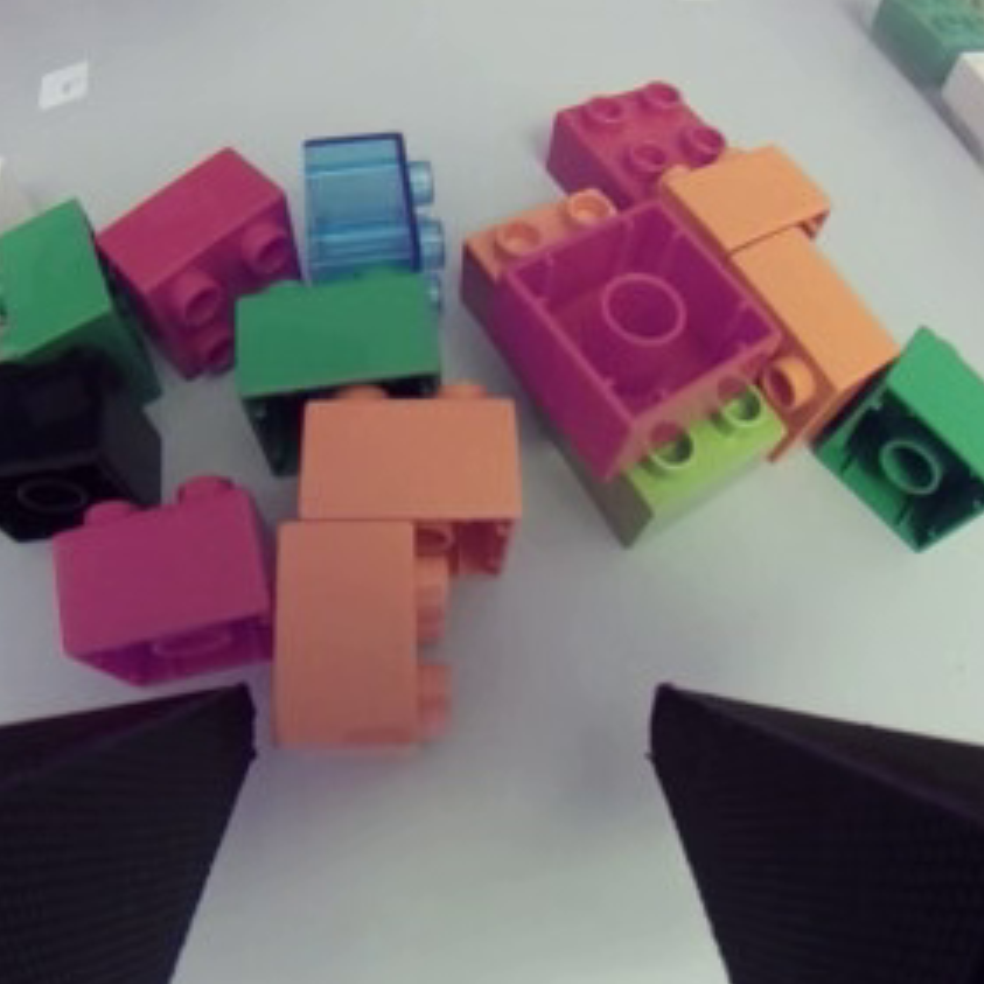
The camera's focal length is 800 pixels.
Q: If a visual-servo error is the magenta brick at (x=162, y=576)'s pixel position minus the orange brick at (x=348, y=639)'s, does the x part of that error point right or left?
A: left
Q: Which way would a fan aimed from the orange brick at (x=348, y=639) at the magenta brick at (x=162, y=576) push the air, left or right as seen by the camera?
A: left
